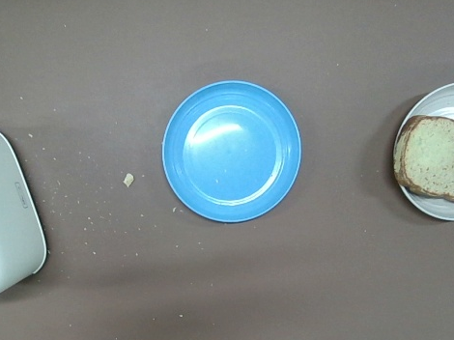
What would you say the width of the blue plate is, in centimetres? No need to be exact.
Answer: 20 centimeters
